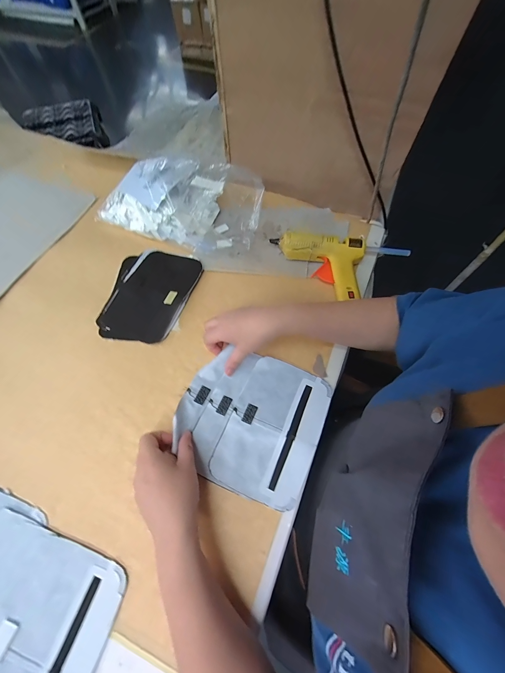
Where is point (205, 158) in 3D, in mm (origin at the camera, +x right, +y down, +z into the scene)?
(-143, -547, 813)

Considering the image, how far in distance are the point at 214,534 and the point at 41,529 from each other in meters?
0.223

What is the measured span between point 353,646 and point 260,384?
0.283m

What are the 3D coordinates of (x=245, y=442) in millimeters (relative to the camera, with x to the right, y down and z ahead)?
(-11, 154, 384)

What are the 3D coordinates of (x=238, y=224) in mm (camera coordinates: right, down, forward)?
(-31, -244, 575)

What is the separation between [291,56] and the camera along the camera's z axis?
1.500 ft

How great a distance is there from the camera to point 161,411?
0.413 meters

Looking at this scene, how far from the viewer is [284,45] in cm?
45.2

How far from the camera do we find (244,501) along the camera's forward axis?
1.155 ft

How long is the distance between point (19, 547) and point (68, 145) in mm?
891

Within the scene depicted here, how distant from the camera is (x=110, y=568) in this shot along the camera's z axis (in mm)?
323

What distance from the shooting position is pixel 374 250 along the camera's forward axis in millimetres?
537

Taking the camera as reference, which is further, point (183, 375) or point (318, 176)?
point (318, 176)

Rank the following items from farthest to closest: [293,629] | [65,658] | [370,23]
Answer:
[370,23], [293,629], [65,658]

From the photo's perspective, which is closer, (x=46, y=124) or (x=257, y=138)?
(x=257, y=138)

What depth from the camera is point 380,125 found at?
53.3cm

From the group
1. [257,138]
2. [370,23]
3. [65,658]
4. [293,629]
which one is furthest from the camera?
[257,138]

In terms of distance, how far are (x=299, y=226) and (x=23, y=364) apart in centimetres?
59.6

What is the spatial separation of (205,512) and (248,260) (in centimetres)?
44.6

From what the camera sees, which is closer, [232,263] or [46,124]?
[232,263]

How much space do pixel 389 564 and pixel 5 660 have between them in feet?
1.381

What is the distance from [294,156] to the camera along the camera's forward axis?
2.032 feet

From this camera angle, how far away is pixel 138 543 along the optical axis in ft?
1.106
